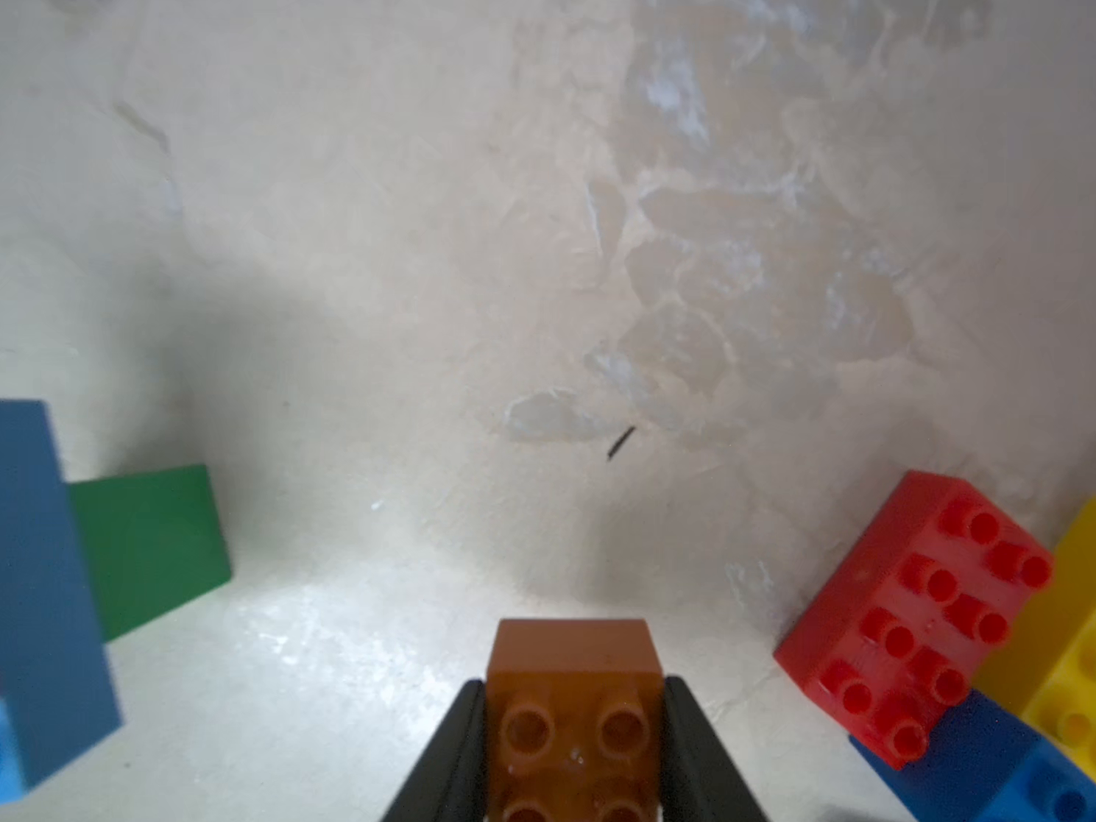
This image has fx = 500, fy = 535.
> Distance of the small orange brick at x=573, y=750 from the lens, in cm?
about 8.5 centimeters
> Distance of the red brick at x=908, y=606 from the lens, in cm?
about 12.5 centimeters
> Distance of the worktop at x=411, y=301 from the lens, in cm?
about 13.8 centimeters
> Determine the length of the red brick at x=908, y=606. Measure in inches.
about 2.4 inches
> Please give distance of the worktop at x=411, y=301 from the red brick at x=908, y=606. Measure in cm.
about 15.0 centimeters
